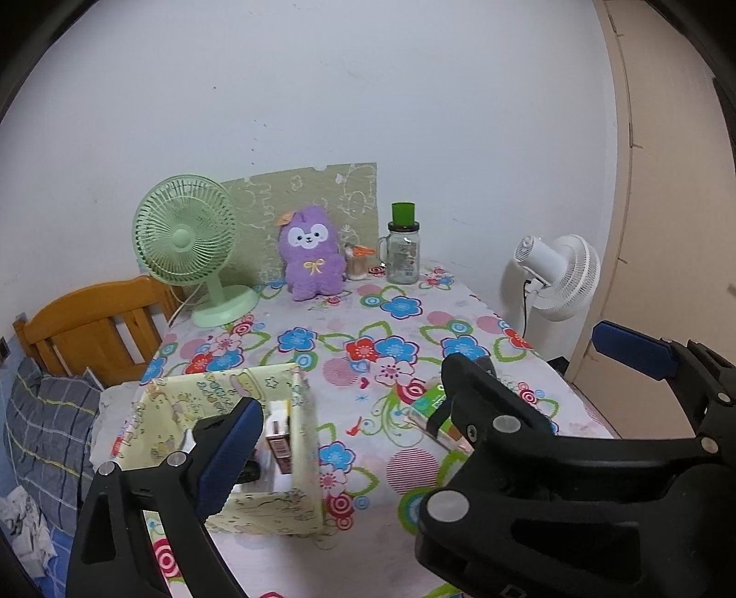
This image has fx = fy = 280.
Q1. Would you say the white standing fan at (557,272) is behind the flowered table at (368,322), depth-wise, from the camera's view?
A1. yes

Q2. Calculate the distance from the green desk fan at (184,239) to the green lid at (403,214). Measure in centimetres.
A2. ~44.9 cm

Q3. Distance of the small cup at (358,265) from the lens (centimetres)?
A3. ~68.0 cm

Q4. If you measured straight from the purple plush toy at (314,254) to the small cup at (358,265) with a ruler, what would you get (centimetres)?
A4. ~12.2 cm

